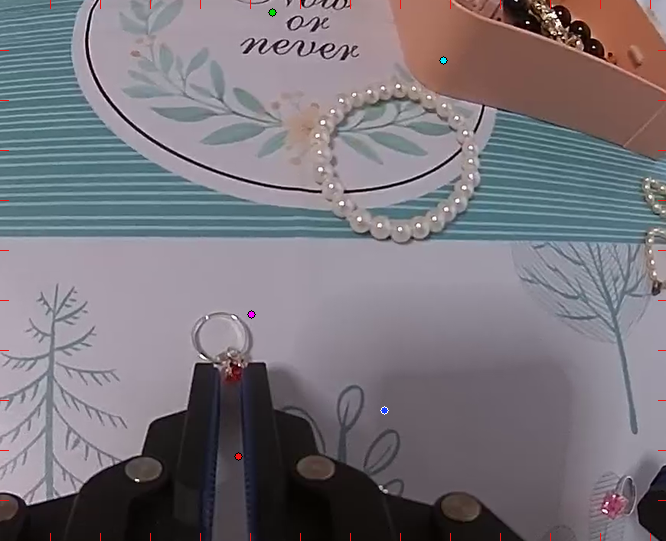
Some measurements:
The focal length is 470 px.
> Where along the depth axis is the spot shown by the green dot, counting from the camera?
Roughly 0.198 m.
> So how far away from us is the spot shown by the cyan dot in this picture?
Estimated at 0.184 m.
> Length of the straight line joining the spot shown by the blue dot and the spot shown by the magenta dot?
I'd say 0.051 m.
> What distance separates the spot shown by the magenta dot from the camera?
It's 0.141 m away.
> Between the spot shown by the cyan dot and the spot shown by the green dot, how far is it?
It comes to 0.083 m.
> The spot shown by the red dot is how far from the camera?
Roughly 0.125 m from the viewpoint.
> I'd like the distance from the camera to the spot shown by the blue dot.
It's 0.141 m away.
